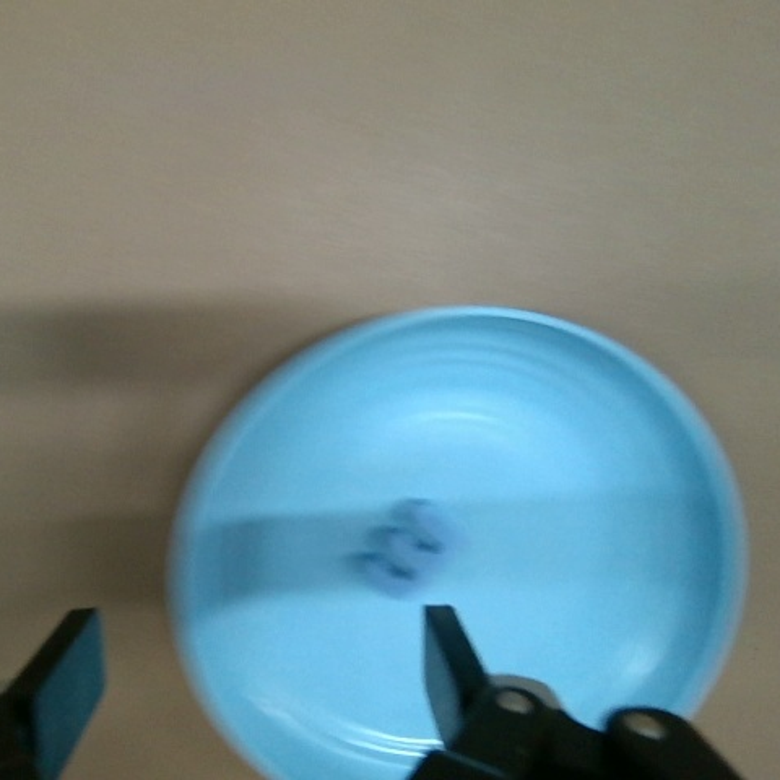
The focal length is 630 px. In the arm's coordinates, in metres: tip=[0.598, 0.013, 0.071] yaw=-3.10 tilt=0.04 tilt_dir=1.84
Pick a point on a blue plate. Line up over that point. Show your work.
Blue plate: at (577, 486)
Spot straight below the gripper: (271, 525)
Error right in the image ≈ 0.116 m
Error up in the image ≈ 0.012 m
Image right, in the arm's axes = (cos(yaw), sin(yaw)) = (cos(-3.10), sin(-3.10)) = (-0.999, -0.042)
Image up, in the arm's axes = (-sin(yaw), cos(yaw)) = (0.042, -0.999)
Move = error right × image right + error up × image up = 0.116 × (-0.999, -0.042) + 0.012 × (0.042, -0.999) = (-0.115, -0.017) m
Goal = tip + move = (0.598, 0.013) + (-0.115, -0.017) = (0.483, -0.004) m
Distance to move = √((-0.115)² + (-0.017)²) = 0.116 m
Lined up before moving (within 0.02 m)? 0.116 ≥ 0.02, so no
